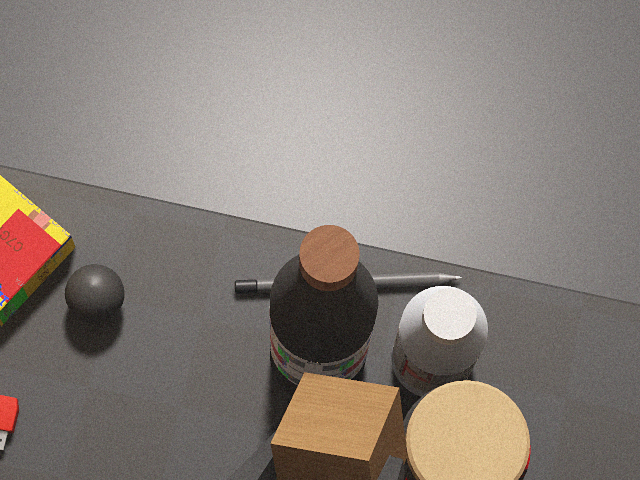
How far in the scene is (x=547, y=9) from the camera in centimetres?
205.8

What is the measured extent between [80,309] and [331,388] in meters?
0.237

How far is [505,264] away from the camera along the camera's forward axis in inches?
77.36

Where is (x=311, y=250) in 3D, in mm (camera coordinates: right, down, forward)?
(-4, 5, 853)

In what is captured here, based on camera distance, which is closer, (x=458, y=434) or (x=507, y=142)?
(x=458, y=434)

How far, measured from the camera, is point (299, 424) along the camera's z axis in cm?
85.4

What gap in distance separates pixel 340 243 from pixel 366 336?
10.5 centimetres

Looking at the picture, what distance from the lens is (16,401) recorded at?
1052mm

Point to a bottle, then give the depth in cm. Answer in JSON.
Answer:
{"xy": [438, 339], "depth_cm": 96.9}

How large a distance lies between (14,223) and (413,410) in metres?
0.290

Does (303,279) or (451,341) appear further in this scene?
(451,341)

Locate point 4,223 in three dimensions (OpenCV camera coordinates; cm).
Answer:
(-19.6, -1.0, 106.5)

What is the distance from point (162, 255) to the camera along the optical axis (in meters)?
1.090

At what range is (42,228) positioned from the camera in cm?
106.4

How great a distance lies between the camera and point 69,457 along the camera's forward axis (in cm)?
105.2

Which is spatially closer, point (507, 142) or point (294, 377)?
point (294, 377)

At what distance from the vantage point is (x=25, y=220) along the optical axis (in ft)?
3.496

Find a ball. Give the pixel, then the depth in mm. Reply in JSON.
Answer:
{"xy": [94, 293], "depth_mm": 1045}

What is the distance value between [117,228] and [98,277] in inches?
2.20
